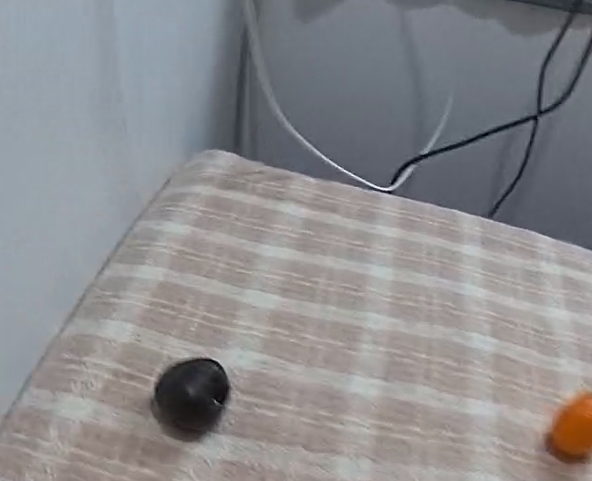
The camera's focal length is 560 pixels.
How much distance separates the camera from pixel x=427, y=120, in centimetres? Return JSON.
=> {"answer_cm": 47.0}
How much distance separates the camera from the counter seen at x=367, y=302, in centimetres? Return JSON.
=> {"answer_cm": 25.1}
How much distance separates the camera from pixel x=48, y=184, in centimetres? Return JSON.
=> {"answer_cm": 18.7}
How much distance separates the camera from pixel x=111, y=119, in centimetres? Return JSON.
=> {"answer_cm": 23.2}
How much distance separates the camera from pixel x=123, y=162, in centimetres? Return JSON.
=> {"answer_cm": 25.7}
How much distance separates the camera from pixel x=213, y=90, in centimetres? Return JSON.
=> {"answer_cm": 40.0}
